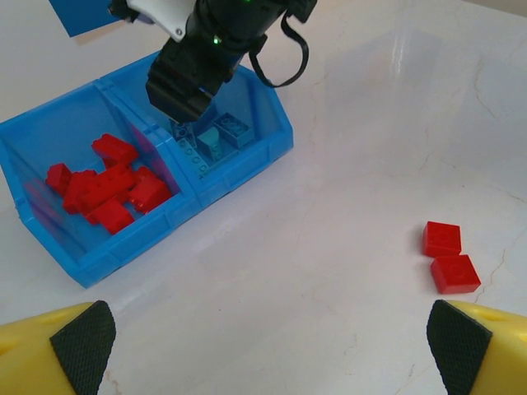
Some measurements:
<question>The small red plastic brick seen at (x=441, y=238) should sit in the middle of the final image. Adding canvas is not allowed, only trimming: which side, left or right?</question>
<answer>left</answer>
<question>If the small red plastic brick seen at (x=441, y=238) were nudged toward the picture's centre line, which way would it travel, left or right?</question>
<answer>left</answer>
